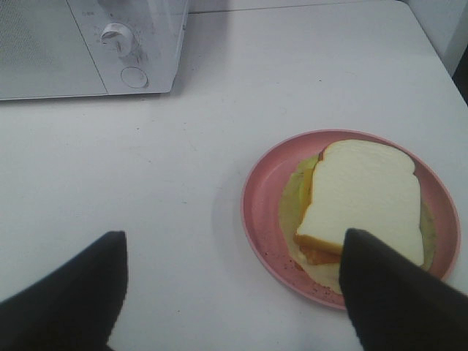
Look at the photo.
**Question:** If I wanted my jaws lined up with the sandwich near [365, 198], how far would I slide sideways (inches)?
**Answer:** Right 5 inches

**Question:** How far do the arm's fingertips sit from the round pink plate near [263, 212] (inches)?
**Answer:** 11 inches

**Question:** how far forward must the claw go to be level with the sandwich near [365, 198]
(Unit: inches)
**Answer:** 8 inches

